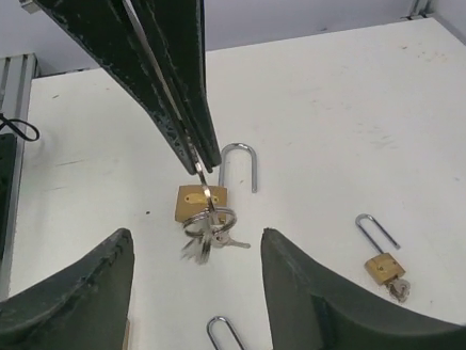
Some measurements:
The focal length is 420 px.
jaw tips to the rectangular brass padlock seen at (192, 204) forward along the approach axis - 8.0 in
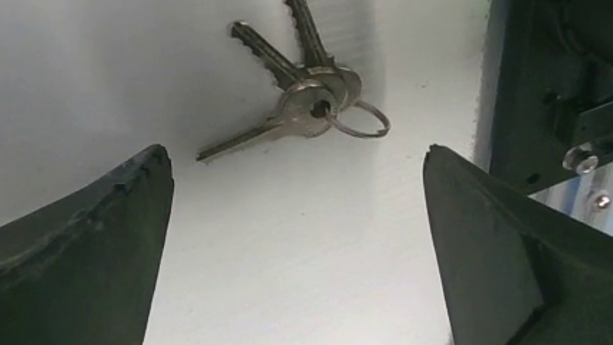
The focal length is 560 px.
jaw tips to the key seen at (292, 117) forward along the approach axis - 0.7 in
